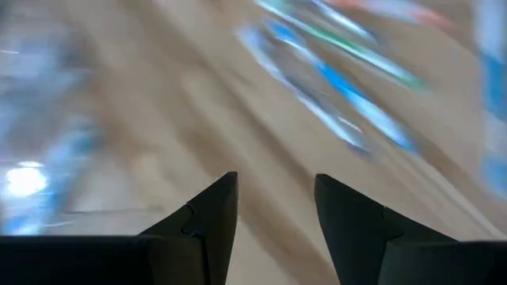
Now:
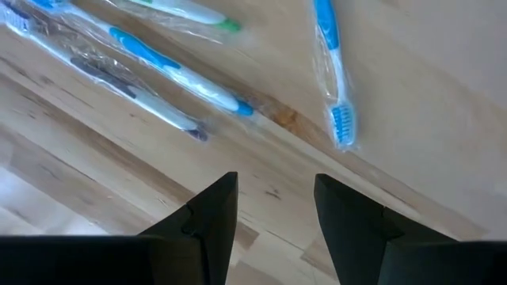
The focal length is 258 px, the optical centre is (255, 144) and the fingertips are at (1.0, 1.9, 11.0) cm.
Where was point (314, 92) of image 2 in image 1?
[476, 150]
